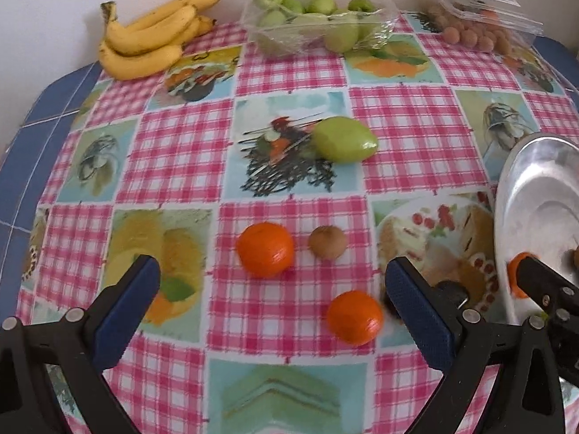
- Can you estimate how wide the brown fruit located at (328, 240) actually is, in inches? No need to be exact.
= 1
- Do you think the orange located at (264, 245) or the green fruit located at (343, 140) is closer to the camera?
= orange
- How far into the scene is the brown fruit located at (328, 240), counting from the camera, in inches? No need to be exact.
= 7
